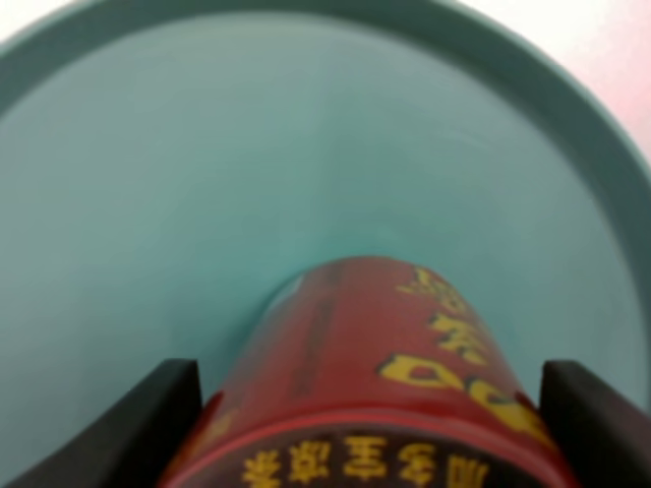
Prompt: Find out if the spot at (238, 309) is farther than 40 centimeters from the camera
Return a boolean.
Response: false

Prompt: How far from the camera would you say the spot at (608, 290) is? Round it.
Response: ~16 centimeters

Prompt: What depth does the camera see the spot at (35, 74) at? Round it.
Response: ~14 centimeters

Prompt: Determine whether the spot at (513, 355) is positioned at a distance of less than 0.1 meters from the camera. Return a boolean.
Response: false

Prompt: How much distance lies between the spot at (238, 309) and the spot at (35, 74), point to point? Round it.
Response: ~7 centimeters

